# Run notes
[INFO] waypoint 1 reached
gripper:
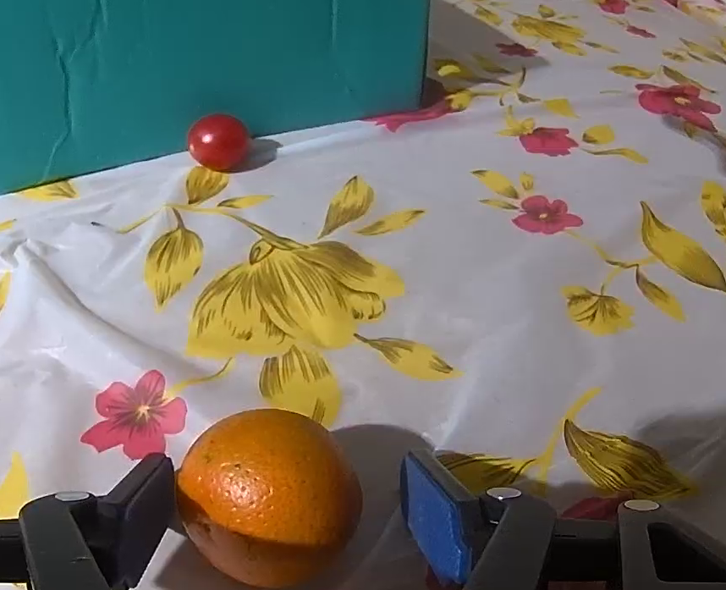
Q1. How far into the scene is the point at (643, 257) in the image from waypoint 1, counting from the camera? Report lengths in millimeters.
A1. 250mm

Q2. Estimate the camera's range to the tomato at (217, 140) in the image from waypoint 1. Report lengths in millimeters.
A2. 264mm

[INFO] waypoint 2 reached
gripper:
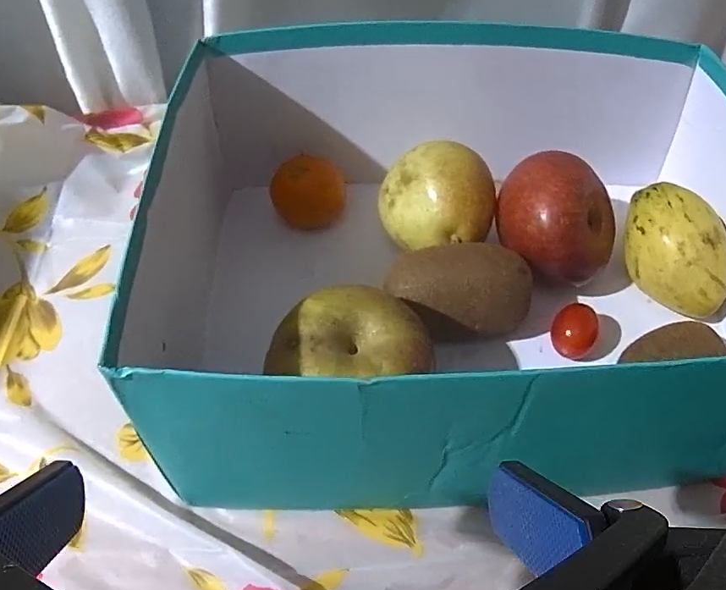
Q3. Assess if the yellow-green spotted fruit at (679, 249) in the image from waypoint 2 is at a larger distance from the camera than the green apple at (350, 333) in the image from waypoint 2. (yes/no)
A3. yes

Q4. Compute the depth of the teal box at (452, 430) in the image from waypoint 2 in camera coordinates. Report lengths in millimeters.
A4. 197mm

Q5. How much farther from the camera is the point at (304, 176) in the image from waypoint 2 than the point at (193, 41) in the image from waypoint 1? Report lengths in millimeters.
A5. 90mm

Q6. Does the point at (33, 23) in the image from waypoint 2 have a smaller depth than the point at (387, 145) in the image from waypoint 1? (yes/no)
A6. no

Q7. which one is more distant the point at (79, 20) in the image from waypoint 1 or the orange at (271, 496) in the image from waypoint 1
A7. the point at (79, 20) in the image from waypoint 1

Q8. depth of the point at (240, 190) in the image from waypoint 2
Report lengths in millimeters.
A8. 383mm

